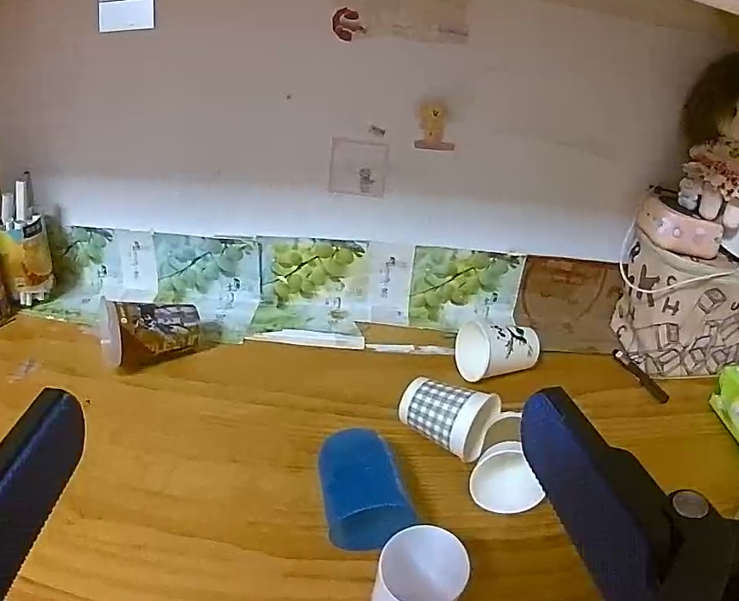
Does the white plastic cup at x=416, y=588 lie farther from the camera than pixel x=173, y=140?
nope

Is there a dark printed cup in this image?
yep

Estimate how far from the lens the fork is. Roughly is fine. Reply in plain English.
I can't tell, because I don't see any fork.

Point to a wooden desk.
x=209, y=545

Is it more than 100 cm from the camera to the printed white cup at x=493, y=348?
nope

